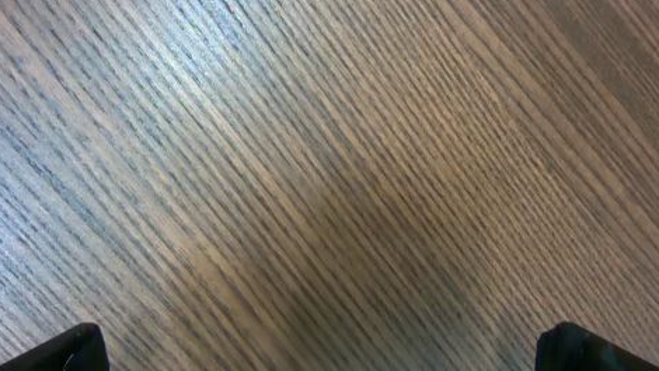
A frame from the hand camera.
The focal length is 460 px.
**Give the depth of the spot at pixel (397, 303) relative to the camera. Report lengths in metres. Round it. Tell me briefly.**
The distance from the camera to the spot at pixel (397, 303) is 0.12 metres.

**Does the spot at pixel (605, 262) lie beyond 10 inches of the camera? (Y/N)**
N

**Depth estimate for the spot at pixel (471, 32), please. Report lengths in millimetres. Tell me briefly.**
The spot at pixel (471, 32) is at a depth of 123 millimetres.

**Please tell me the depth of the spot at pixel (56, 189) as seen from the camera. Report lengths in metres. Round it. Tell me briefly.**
In camera coordinates, the spot at pixel (56, 189) has a depth of 0.11 metres.

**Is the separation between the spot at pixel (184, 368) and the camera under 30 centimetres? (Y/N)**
Y

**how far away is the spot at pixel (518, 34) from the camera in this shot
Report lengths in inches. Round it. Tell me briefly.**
The spot at pixel (518, 34) is at a depth of 5 inches.

